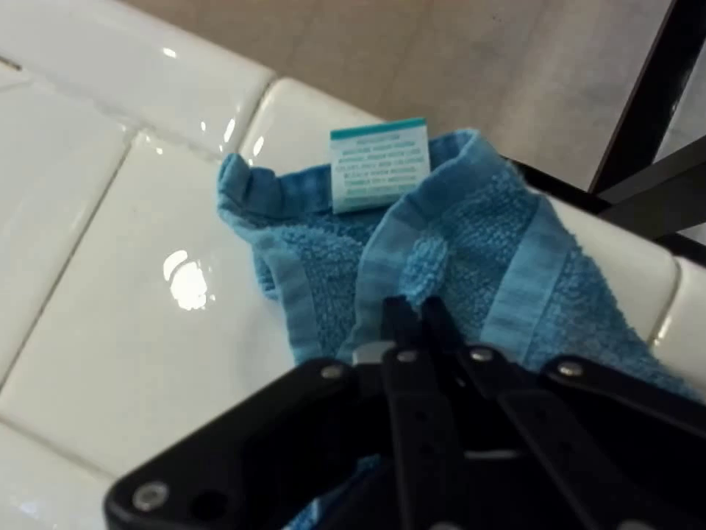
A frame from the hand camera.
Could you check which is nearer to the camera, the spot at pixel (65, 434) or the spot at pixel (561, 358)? spot at pixel (561, 358)
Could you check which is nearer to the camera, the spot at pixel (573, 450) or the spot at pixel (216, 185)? spot at pixel (573, 450)
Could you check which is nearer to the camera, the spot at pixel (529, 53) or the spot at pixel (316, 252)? spot at pixel (316, 252)
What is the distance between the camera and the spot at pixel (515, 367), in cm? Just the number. 12.7
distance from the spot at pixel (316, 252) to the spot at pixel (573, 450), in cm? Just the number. 9.7
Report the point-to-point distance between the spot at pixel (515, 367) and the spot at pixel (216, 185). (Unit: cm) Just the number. 11.8
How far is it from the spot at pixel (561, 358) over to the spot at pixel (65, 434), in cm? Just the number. 15.7
